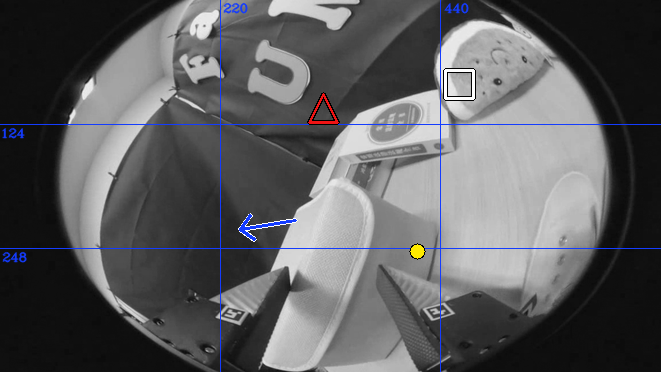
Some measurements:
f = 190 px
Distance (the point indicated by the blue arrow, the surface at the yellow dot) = 99 cm.
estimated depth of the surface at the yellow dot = 19 cm.
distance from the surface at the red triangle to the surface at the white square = 61 cm.
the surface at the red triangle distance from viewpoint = 72 cm.
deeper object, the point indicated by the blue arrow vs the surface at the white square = The point indicated by the blue arrow.
